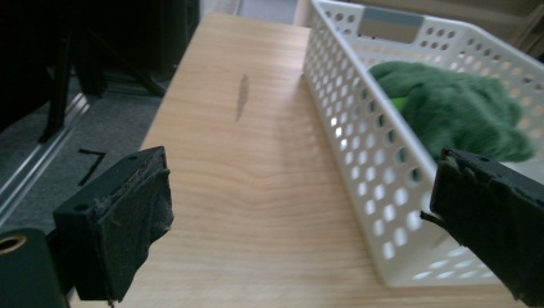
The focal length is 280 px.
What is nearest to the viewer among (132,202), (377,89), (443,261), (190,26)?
(132,202)

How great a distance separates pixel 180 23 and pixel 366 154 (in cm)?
133.7

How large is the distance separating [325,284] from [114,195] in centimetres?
13.6

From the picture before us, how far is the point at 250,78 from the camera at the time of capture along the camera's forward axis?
319mm

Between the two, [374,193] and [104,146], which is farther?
[104,146]

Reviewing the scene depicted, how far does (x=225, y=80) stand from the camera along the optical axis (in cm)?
30.6

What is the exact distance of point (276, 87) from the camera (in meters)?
0.313

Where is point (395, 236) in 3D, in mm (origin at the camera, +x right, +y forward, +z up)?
(70, 154, -46)

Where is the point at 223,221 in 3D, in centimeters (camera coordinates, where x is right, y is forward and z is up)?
(-3.0, 18.0, -4.4)

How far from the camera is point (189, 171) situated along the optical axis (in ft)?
0.671

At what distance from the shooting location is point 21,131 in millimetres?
1004

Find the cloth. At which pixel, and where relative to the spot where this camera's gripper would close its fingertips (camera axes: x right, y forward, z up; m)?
[456,108], offset (0.131, 0.098, 0.041)

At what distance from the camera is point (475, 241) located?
3.09 inches

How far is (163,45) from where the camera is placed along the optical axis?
1229mm

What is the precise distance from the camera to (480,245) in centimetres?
7.7

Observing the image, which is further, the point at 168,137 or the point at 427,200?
the point at 168,137

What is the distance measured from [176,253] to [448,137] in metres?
0.203

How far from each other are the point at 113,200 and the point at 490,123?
239 millimetres

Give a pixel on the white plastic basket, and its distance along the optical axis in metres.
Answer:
[359,143], 0.194 metres
